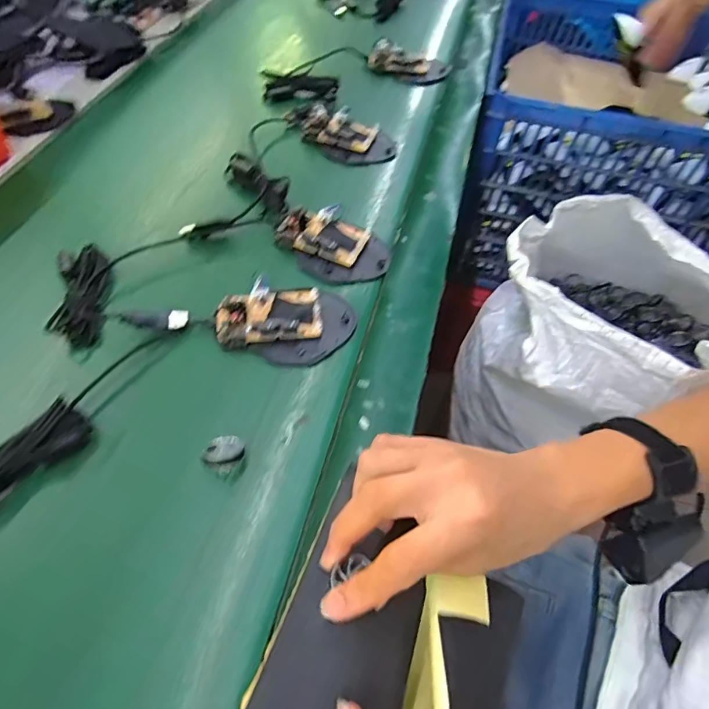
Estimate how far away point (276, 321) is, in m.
0.34
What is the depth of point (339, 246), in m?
0.40
